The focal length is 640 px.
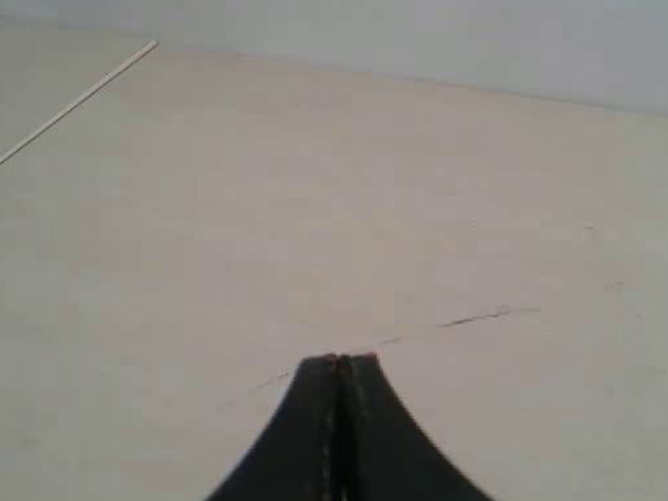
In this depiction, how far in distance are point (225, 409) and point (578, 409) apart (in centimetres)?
17.8

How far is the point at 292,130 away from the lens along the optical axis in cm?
55.2

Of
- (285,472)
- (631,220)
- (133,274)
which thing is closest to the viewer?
(285,472)

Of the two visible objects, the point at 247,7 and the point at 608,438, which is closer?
the point at 608,438

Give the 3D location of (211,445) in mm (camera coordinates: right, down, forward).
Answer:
(-56, 90, 302)

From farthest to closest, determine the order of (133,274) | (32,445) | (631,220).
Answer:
(631,220) → (133,274) → (32,445)

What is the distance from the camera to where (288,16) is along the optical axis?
0.627 meters

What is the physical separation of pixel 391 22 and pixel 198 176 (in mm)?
262

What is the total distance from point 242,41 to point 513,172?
1.015ft

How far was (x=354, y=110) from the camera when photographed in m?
0.591

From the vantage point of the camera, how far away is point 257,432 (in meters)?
0.309

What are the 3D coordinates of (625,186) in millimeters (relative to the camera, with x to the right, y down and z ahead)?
(232, -51, 520)

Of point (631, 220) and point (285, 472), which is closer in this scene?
point (285, 472)

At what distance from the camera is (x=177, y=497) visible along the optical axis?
280 mm

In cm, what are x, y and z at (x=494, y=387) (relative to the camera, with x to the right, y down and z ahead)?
(8.4, 7.2, 34.2)

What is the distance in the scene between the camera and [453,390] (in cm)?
33.9

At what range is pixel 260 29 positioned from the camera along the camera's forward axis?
641mm

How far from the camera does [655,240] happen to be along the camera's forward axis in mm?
462

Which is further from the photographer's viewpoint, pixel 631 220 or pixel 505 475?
pixel 631 220

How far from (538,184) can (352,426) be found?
1.501ft

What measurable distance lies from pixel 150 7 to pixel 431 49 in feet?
0.932

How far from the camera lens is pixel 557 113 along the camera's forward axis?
622mm

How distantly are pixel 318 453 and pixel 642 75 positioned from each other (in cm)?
63.1
